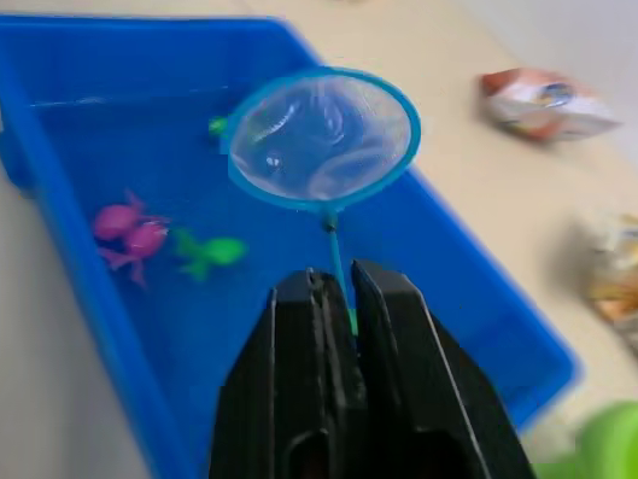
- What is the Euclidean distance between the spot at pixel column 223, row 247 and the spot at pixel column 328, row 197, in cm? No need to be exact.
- Approximately 9cm.
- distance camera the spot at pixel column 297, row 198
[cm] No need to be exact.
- Depth: 17cm.
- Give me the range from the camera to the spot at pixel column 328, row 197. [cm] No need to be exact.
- About 17cm.
